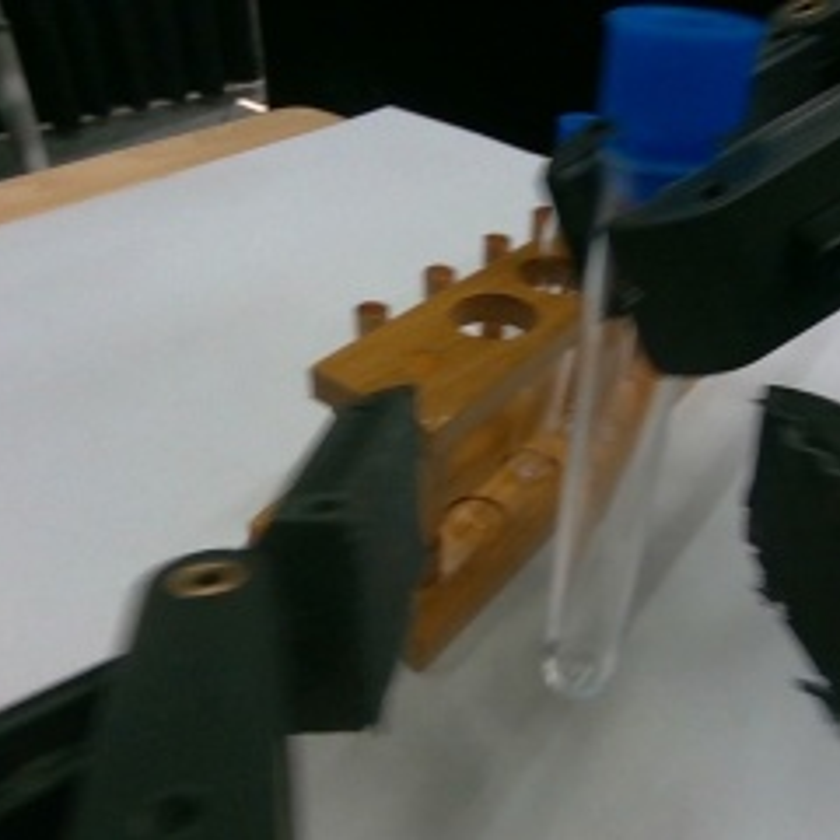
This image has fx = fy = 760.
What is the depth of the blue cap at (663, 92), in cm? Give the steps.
Physical span ≈ 1.5 cm
Edges: (604, 87), (747, 100)
Span in the image = √((747 − 604)² + (100 − 87)²) = 144 px
Distance = focal length × physical span / span in the image = 760 × 1.5 / 144 = 7.9 cm
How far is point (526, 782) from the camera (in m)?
0.186
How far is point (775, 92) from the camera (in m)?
0.110
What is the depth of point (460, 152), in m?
0.521
